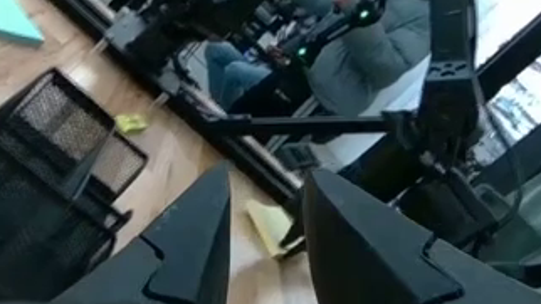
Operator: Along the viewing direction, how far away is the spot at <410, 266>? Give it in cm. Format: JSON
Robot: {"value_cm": 7.0}
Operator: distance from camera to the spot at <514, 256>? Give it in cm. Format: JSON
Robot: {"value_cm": 263.3}
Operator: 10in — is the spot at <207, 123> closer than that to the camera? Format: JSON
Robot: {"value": false}
